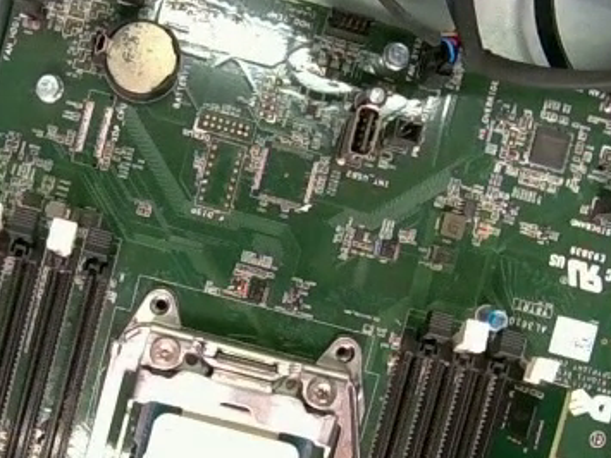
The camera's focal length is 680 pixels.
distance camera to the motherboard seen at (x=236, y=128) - 20.0 centimetres.
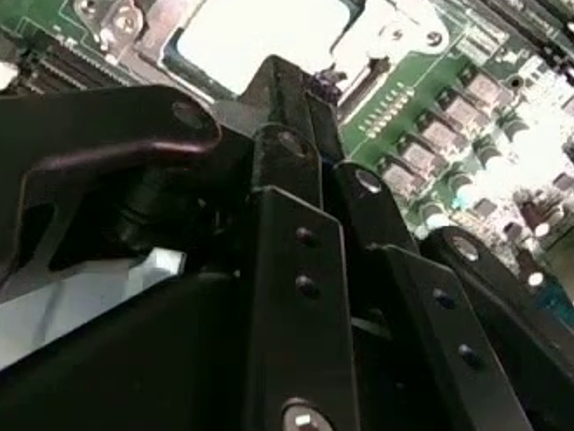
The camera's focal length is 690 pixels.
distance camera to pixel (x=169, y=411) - 6.9 centimetres.
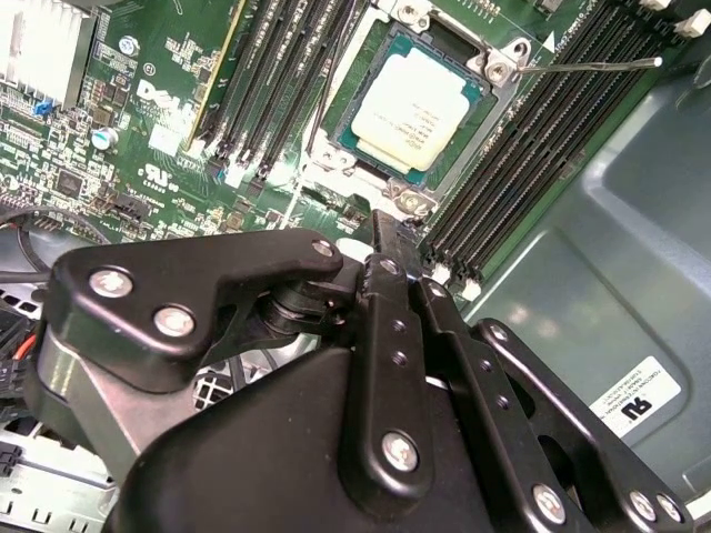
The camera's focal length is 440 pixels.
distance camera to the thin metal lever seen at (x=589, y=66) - 14.9 centimetres.
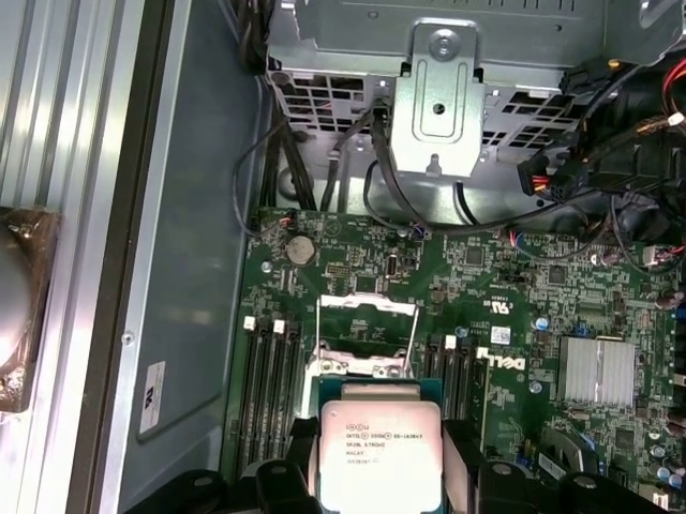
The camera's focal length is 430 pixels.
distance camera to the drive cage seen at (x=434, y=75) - 22.8 centimetres.
